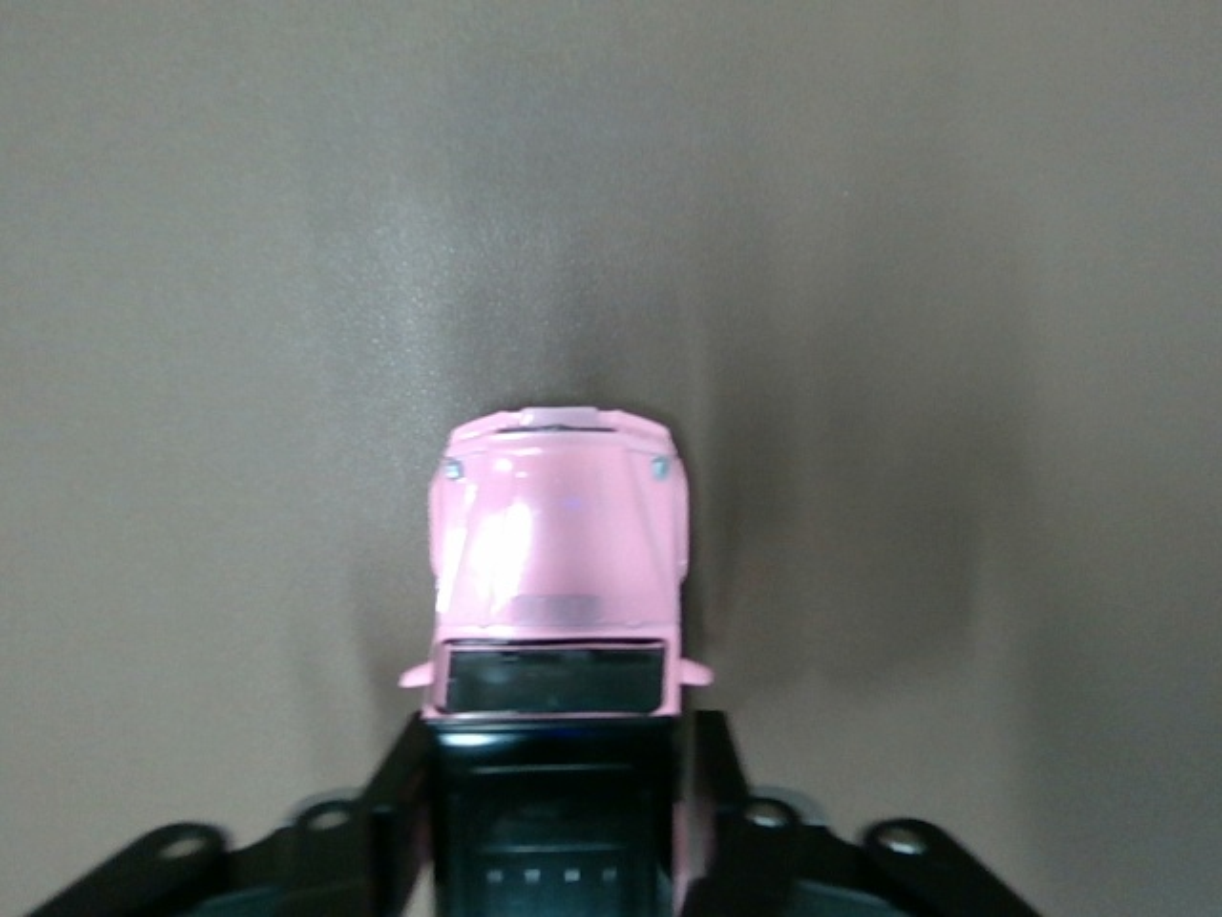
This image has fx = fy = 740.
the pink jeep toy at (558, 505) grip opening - 5.0 centimeters
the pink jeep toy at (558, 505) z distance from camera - 14.0 centimeters
